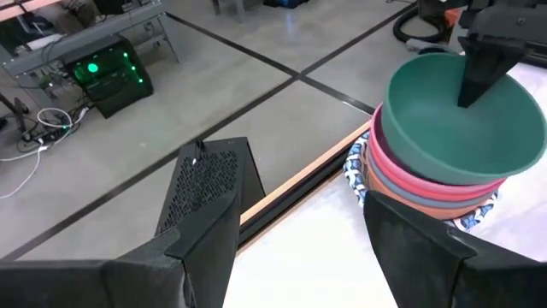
Does the teal bowl near column 470, row 145 sit on the left-hand side of the gripper in this picture? True or false?
False

What lateral offset do the fingertips have to make up to be aligned with the pink bowl near column 430, row 189 (inches)? Answer in a sentence.
The side offset from the fingertips to the pink bowl near column 430, row 189 works out to 5.9 inches right.

depth from camera for the pink bowl near column 430, row 189
Use inches. Answer in a sentence.
In camera coordinates, the pink bowl near column 430, row 189 has a depth of 11.2 inches.

Determine the axial distance between the fingertips and the teal bowl near column 470, row 145. Use inches. Answer in a sentence.
Along the tool axis, the teal bowl near column 470, row 145 sits beyond the tool tip by 8.3 inches.

